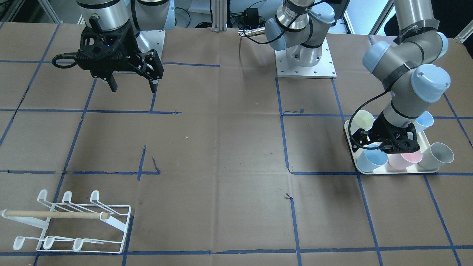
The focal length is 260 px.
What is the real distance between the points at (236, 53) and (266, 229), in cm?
73.9
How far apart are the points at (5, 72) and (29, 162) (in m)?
0.460
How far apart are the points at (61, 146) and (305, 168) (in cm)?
83.1
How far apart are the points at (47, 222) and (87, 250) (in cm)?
14.9
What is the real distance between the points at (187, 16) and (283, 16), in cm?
167.8
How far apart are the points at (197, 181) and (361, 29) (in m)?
2.405
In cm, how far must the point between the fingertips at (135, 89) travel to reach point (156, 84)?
6.1
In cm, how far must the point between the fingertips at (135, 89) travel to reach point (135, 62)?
8.9
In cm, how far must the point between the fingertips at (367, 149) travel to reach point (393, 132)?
15.7
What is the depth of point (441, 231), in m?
0.797
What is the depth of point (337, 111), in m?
1.002
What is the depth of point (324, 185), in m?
0.851
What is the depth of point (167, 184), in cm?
82.8
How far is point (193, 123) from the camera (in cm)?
94.5
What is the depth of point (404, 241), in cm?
77.5
